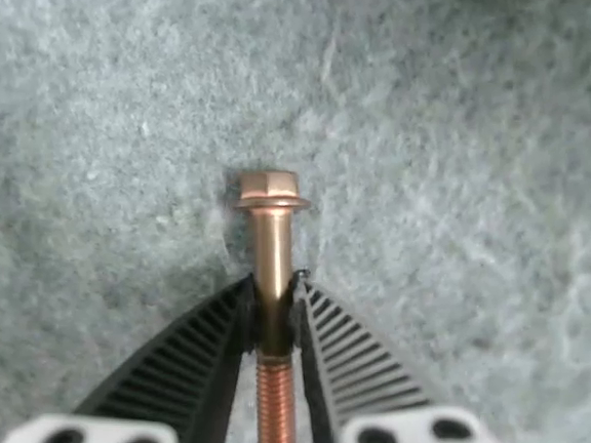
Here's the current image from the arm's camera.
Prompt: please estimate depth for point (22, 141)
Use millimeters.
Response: 129 millimeters

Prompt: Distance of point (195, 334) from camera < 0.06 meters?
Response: No

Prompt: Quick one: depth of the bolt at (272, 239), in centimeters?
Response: 11.7 centimeters

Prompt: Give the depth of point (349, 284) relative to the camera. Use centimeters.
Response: 12.9 centimeters

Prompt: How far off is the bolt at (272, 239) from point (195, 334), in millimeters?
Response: 30 millimeters

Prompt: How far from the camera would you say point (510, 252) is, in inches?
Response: 4.8 inches

